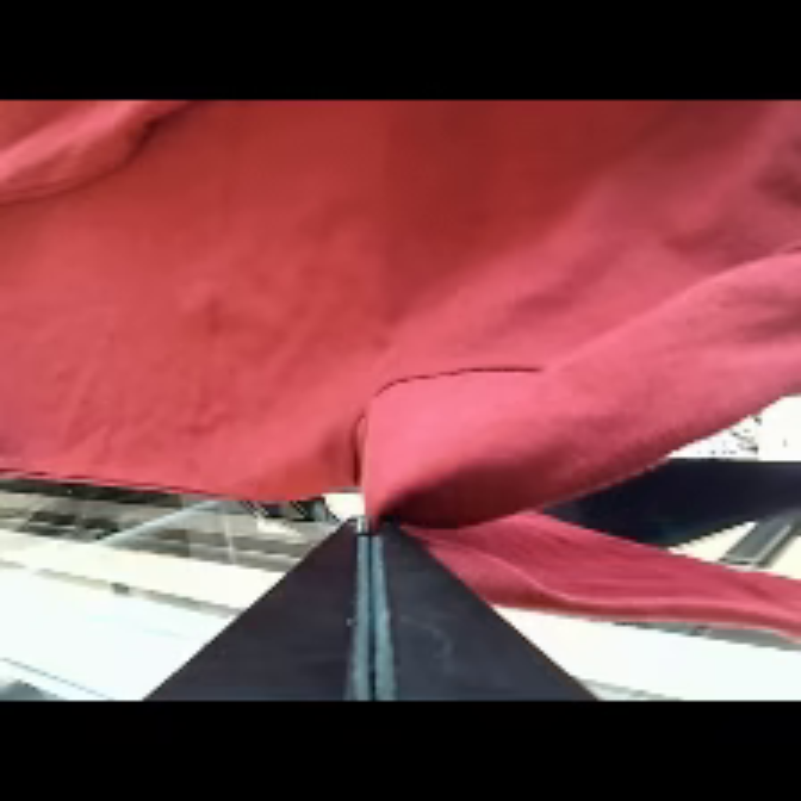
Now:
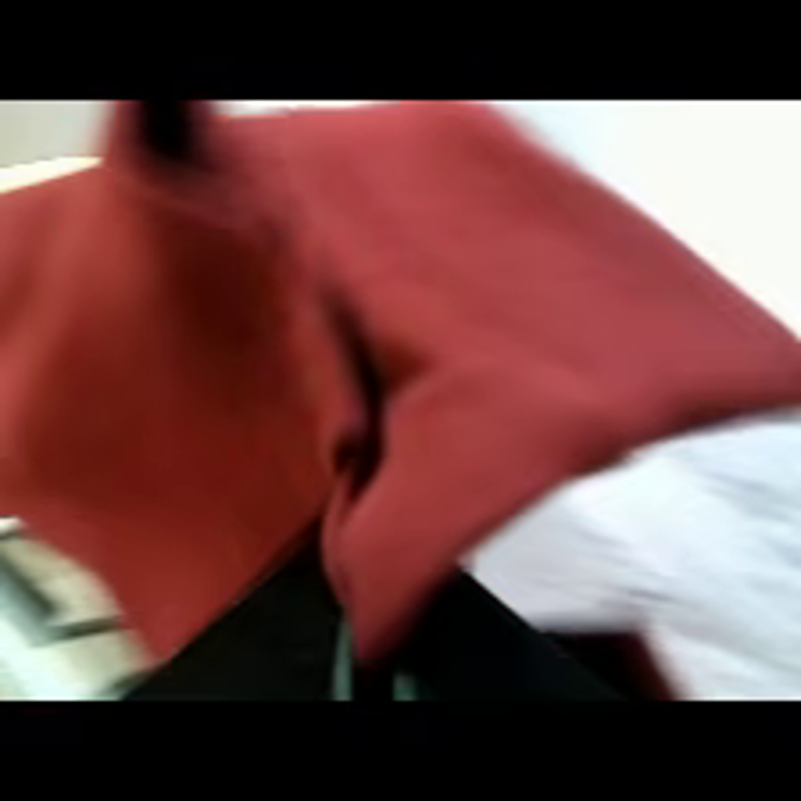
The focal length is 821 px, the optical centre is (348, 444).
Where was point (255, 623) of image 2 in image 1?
on the gripper
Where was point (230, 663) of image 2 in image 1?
on the gripper
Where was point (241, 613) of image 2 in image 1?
on the gripper
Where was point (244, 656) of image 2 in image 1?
on the gripper
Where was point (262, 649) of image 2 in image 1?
on the gripper
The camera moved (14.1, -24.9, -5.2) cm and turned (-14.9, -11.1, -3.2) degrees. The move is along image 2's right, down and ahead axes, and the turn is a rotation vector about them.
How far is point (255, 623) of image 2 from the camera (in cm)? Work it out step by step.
Match in image 1: it moves with the camera, so can't triangulate
Depth ≈ 11.3 cm
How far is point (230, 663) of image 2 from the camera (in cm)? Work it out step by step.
Match in image 1: it moves with the camera, so can't triangulate
Depth ≈ 10.4 cm
